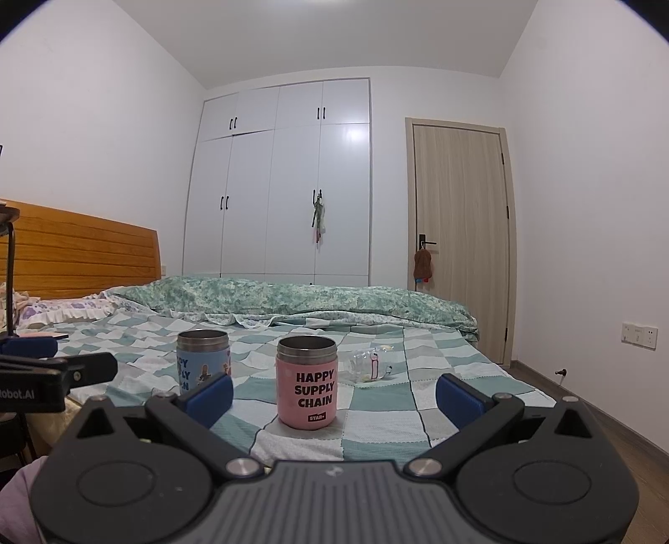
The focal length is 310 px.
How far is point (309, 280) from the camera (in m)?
2.478
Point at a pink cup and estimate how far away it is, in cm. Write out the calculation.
Pixel: (307, 383)
Edge pixels: (276, 382), (337, 382)
Span in pixels = 337 - 276 = 61 px
True span ~ 7.7 cm
Depth = focal length * true span / span in pixels = 310 * 7.7 / 61 = 39.1 cm
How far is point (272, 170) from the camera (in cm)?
248.1
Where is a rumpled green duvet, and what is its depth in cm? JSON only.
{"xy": [292, 297], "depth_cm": 132.6}
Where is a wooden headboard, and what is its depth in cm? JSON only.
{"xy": [79, 255], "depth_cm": 134.1}
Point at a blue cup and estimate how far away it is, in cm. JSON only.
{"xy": [202, 360], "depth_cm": 37.8}
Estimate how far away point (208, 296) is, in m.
1.428
